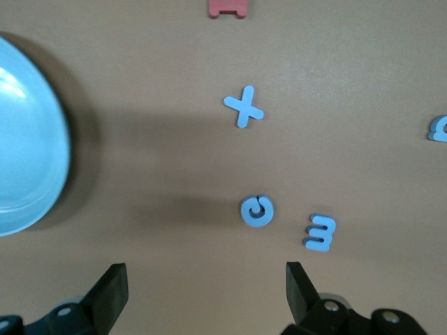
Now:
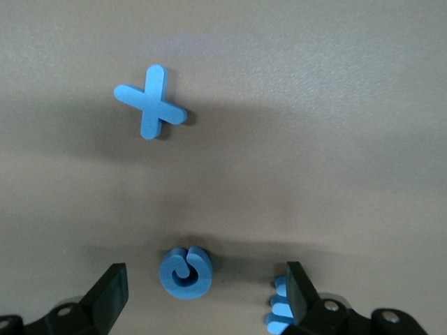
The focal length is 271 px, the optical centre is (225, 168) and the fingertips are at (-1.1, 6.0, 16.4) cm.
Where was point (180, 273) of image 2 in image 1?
[254, 209]
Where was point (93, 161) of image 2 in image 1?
[206, 141]
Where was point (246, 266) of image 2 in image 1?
[294, 207]
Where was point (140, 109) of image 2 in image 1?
[238, 110]
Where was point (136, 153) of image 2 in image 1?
[233, 136]
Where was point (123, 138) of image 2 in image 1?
[227, 127]
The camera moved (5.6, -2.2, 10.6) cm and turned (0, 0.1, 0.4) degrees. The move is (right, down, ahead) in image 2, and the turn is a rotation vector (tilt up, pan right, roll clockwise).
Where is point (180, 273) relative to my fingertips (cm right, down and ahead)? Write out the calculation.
In image 1: (254, 209)
Lens distortion: small
Without the rotation = (254, 209) rotated by (0, -0.1, -0.4) degrees = (254, 209)
Shift in x = 254 - 180 = 74 px
Pixels from centre = 254 - 225 = 29 px
Depth = (focal length × move right - pixels from centre × move ahead) / shift = (271 × 5.6 - 29 × 10.6) / 74 = (1517.6 - 307.4) / 74 = 1210.2 / 74 = 16.4 cm
Right of the camera = (x - centre x) × depth / focal length = (180 - 225) × 16.4 / 271 = -2.7 cm
Down from the camera = (y - centre y) × depth / focal length = (273 - 168) × 16.4 / 271 = 6.4 cm
Offset = (right, down, depth) - fingertips = (-2.7, 6.4, 16.4) - (-1.1, 6.0, 16.4) = (-1.6, 0.4, 0.0) cm
Between the fingers? yes
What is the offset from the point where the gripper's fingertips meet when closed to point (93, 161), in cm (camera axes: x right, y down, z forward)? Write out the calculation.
In image 1: (206, 141)
Lens distortion: small
Without the rotation = (206, 141) rotated by (0, -0.1, -0.4) degrees = (205, 141)
Shift in x = 205 - 93 = 112 px
Pixels from centre = 205 - 225 = -20 px
Depth = (focal length × move right - pixels from centre × move ahead) / shift = (271 × 5.6 - (-20) × 10.6) / 112 = (1517.6 - (-212)) / 112 = 1729.6 / 112 = 15.4 cm
Right of the camera = (x - centre x) × depth / focal length = (93 - 225) × 15.4 / 271 = -7.5 cm
Down from the camera = (y - centre y) × depth / focal length = (161 - 168) × 15.4 / 271 = -0.4 cm
Offset = (right, down, depth) - fingertips = (-7.5, -0.4, 15.4) - (-1.1, 6.0, 16.4) = (-6.4, -6.4, -1.0) cm
Between the fingers? no
